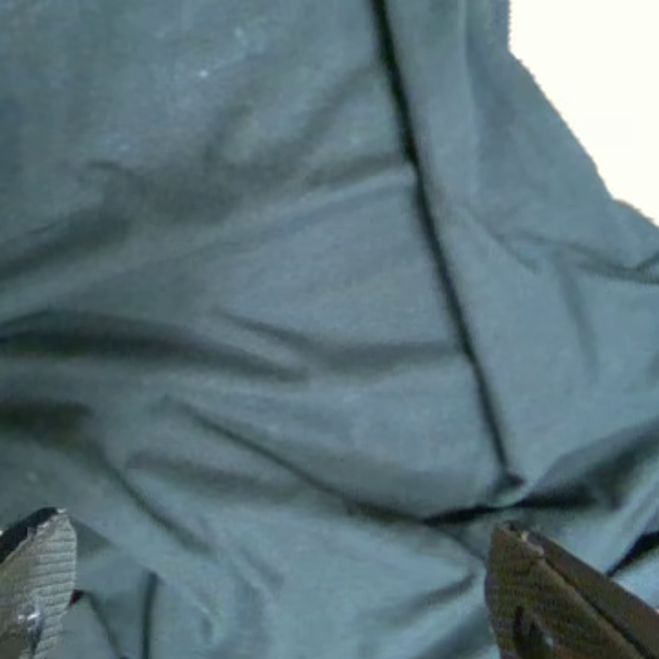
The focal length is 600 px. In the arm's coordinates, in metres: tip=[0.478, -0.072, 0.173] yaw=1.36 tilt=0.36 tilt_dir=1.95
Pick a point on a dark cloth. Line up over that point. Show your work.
Dark cloth: pixel (202, 275)
Where the gripper would land: (160, 307)
Offset right in the image ≈ 0.018 m
Offset up in the image ≈ 0.014 m
Image right, in the arm's axes = (cos(yaw), sin(yaw)) = (cos(1.36), sin(1.36)) = (0.209, 0.978)
Image up, in the arm's axes = (-sin(yaw), cos(yaw)) = (-0.978, 0.209)
Move = offset right × image right + offset up × image up = 0.018 × (0.209, 0.978) + 0.014 × (-0.978, 0.209) = (-0.010, 0.021) m
Target = tip + move = (0.478, -0.072) + (-0.010, 0.021) = (0.468, -0.051) m
Distance to move = √((-0.010)² + 0.021²) = 0.023 m
Lined up to begin with (within 0.02 m)? 0.023 ≥ 0.02, so no
